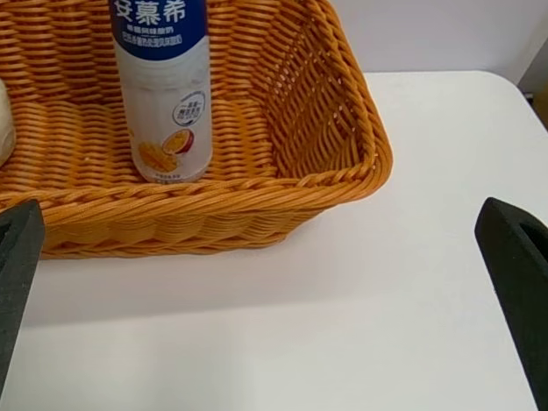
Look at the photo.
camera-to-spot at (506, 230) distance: 119 millimetres
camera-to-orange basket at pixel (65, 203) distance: 252 millimetres
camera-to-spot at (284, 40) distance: 404 millimetres
